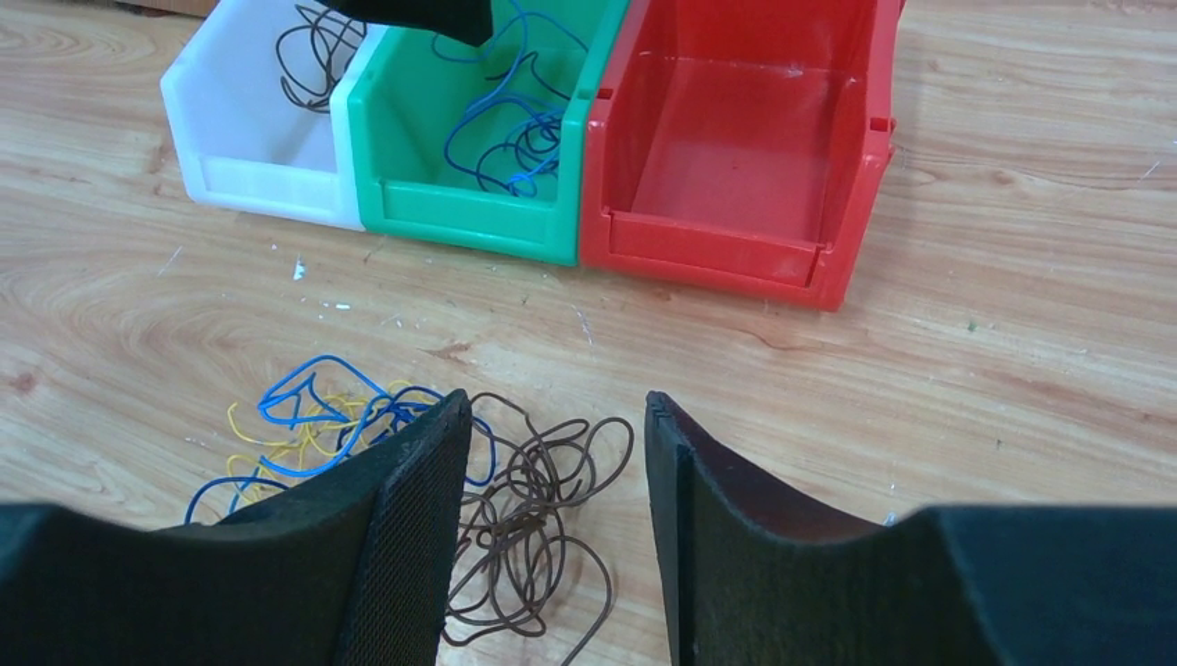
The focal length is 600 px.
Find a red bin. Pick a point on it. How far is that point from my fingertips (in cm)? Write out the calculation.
Where the fingertips would meet: pixel (559, 408), depth: about 14.9 cm
Red bin: pixel (741, 124), depth: about 34.1 cm
Forward = object depth - fingertip depth = 34.1 - 14.9 = 19.2 cm
Right of the fingertips: about 9.7 cm
Down from the fingertips: about -13.7 cm
Total distance = sqrt(forward^2 + right^2 + down^2) = sqrt(19.2^2 + 9.7^2 + (-13.7)^2) = 25.5 cm
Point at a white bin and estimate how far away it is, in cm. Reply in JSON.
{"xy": [258, 167], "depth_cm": 32.7}
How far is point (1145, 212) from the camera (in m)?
0.282
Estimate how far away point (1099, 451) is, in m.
0.241
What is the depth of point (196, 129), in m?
0.334
